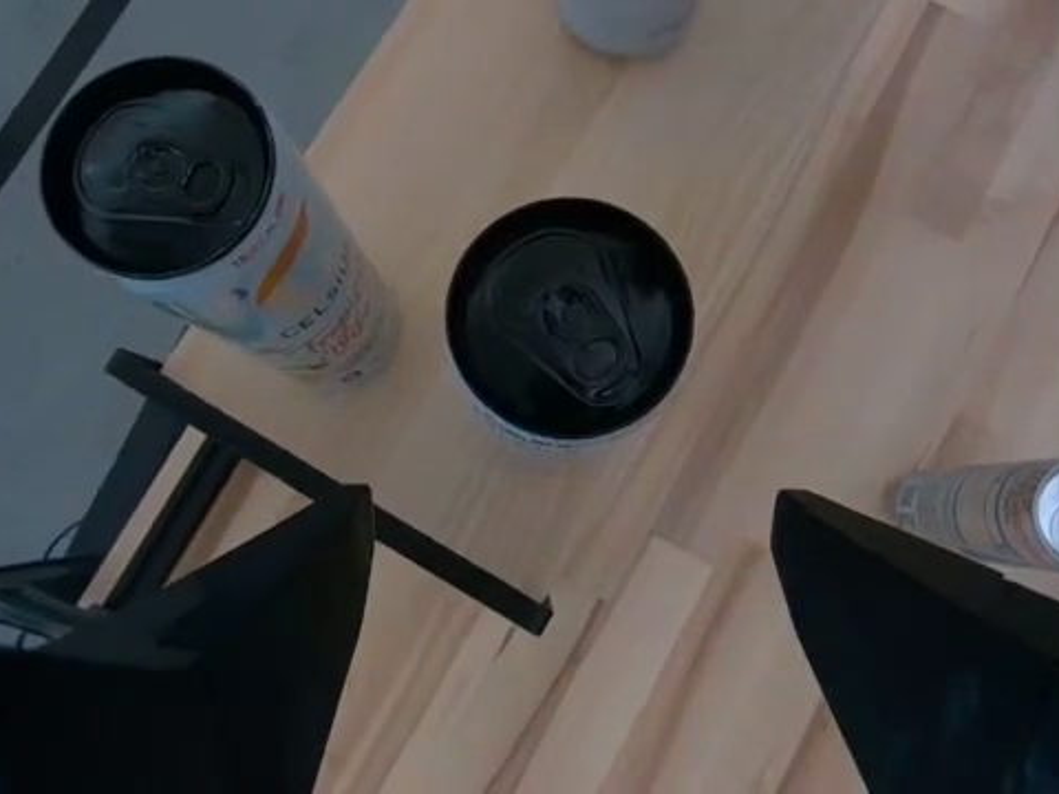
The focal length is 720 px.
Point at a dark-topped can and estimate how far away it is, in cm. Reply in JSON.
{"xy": [186, 201], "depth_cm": 16.3}
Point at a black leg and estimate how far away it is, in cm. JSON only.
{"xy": [133, 367], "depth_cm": 28.1}
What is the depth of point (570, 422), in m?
0.154
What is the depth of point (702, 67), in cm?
33.2
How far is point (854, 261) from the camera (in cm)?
47.0
